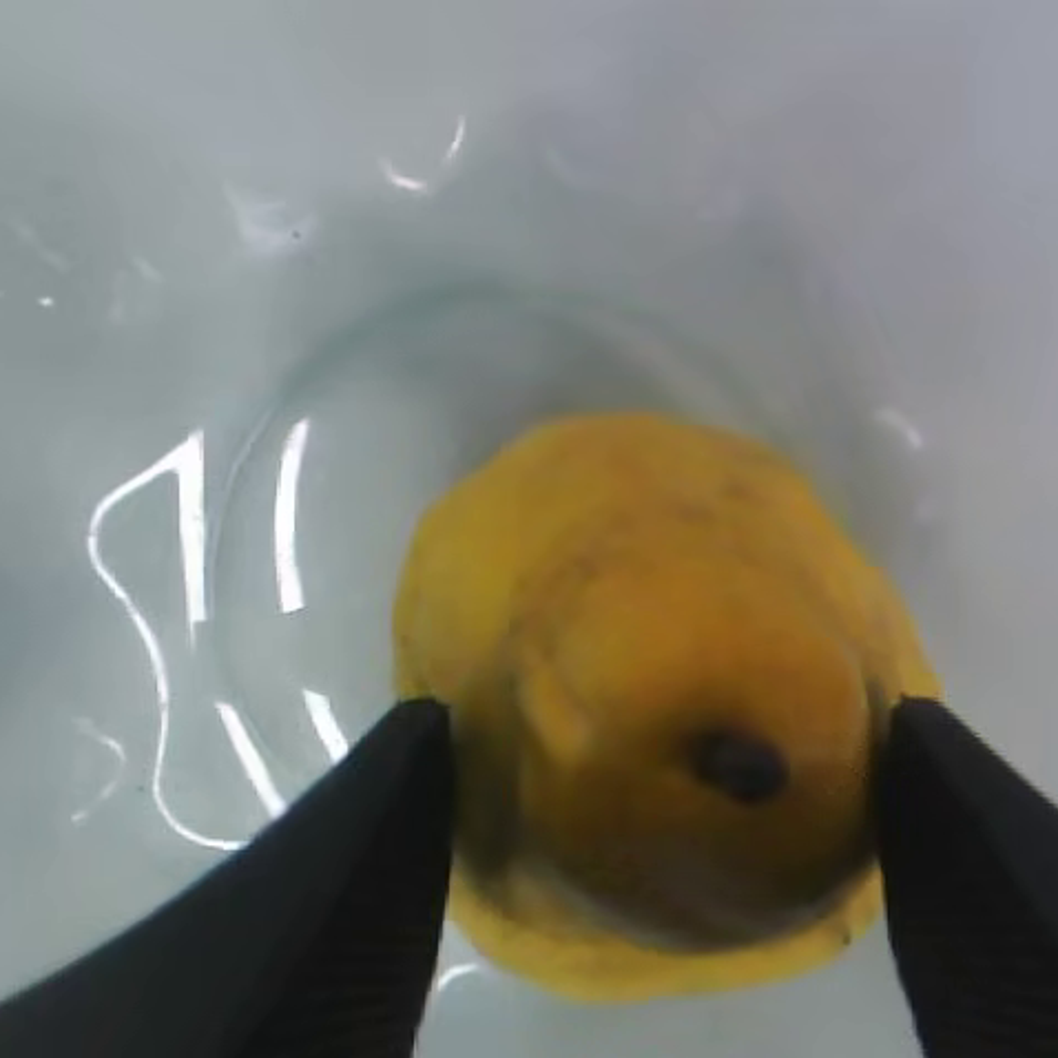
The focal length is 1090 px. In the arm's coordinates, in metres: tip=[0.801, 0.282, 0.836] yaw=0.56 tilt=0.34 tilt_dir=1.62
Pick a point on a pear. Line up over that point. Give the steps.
Pear: at (660, 718)
Where the gripper would land: (669, 781)
Offset right in the picture ≈ -0.005 m
Offset up in the picture ≈ 0.011 m
Picture right, in the arm's axes = (cos(yaw), sin(yaw)) = (cos(0.56), sin(0.56)) = (0.847, 0.531)
Picture up, in the arm's axes = (-sin(yaw), cos(yaw)) = (-0.531, 0.847)
Move = offset right × picture right + offset up × picture up = -0.005 × (0.847, 0.531) + 0.011 × (-0.531, 0.847) = (-0.010, 0.007) m
Target = tip + move = (0.801, 0.282) + (-0.010, 0.007) = (0.791, 0.289) m
Distance to move = √((-0.010)² + 0.007²) = 0.012 m
Lined up already (within 0.02 m)? 0.012 < 0.02, so yes
